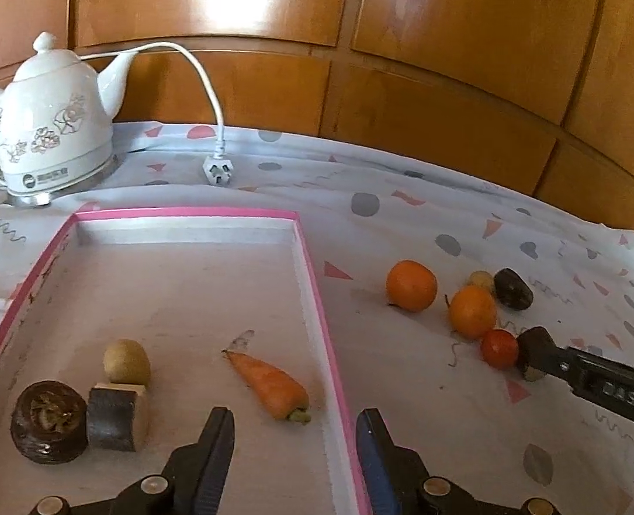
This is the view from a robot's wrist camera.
Depth to the surface at (423, 240), please.
14.4 in.
Can you tell how far the surface at (568, 352) is from the camera?
7.2 in.
Give the depth of the surface at (287, 396) relative to the camera.
6.3 in.
How much distance separates the camera from the surface at (550, 138)?
19.4 in.
